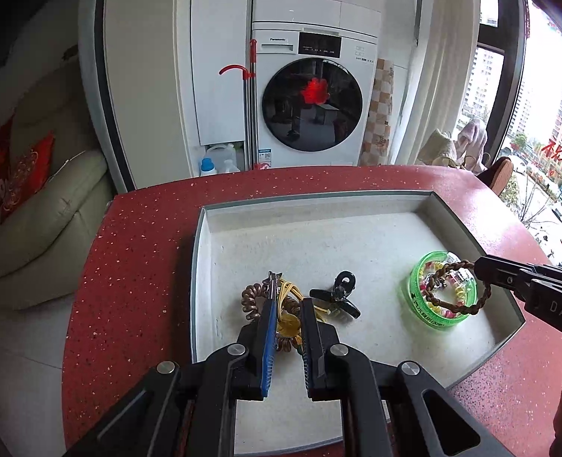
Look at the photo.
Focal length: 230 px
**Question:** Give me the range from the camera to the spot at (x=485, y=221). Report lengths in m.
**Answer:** 0.282 metres

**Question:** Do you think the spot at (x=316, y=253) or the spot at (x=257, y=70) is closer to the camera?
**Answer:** the spot at (x=316, y=253)

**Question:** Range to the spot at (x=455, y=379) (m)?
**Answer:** 0.120 metres

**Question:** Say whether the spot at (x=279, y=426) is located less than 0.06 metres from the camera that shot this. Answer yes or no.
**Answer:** no

